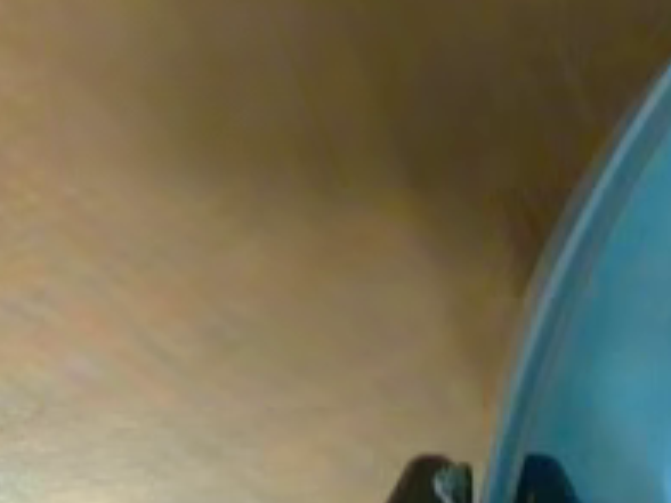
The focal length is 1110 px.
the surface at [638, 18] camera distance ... 16.0 centimetres
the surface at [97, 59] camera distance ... 15.9 centimetres
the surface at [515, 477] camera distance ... 8.9 centimetres
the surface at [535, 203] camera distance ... 16.3 centimetres
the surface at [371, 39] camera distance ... 16.0 centimetres
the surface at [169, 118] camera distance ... 16.0 centimetres
